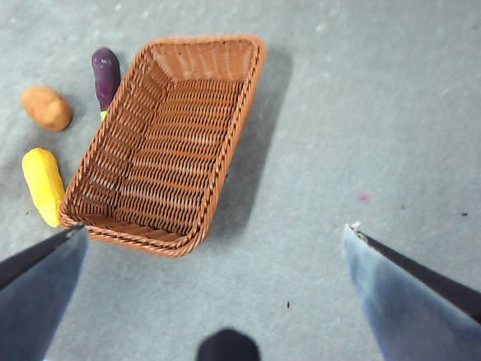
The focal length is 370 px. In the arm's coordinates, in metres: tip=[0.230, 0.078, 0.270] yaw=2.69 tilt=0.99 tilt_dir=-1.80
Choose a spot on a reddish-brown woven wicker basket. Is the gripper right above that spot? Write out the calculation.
Reddish-brown woven wicker basket: pixel (145, 187)
Where the gripper would land: (311, 342)
Gap right in the picture ≈ -0.179 m
Gap up in the picture ≈ 0.178 m
Picture right, in the arm's axes = (cos(yaw), sin(yaw)) = (cos(2.69), sin(2.69)) = (-0.900, 0.436)
Picture up, in the arm's axes = (-sin(yaw), cos(yaw)) = (-0.436, -0.900)
Move = gap right × picture right + gap up × picture up = -0.179 × (-0.900, 0.436) + 0.178 × (-0.436, -0.900) = (0.083, -0.238) m
Goal = tip + move = (0.230, 0.078) + (0.083, -0.238) = (0.313, -0.160) m
Distance to move = √(0.083² + (-0.238)²) = 0.252 m
Lined up (within 0.02 m)? 0.252 ≥ 0.02, so no
